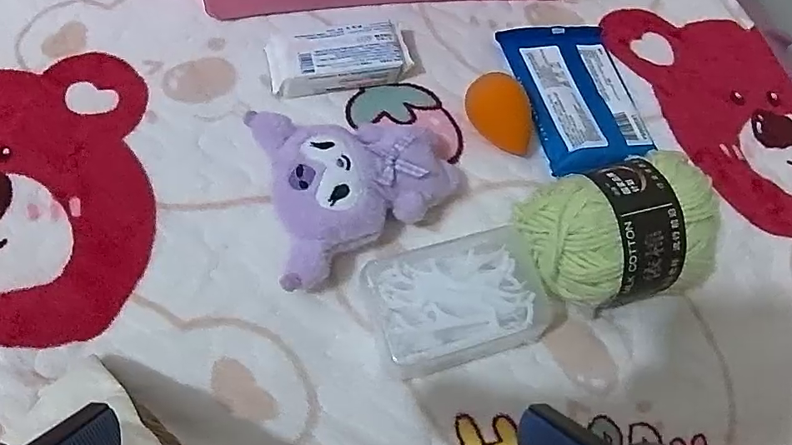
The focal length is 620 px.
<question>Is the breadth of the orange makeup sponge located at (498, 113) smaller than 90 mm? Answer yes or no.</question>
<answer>Yes.</answer>
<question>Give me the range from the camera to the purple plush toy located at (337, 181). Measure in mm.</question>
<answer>Around 324 mm.</answer>
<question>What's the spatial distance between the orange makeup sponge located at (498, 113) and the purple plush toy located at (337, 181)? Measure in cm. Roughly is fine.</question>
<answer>11 cm</answer>
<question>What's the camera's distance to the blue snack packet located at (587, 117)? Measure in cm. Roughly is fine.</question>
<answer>It's 36 cm away.</answer>
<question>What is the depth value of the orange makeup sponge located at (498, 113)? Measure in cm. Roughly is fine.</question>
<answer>35 cm, roughly.</answer>
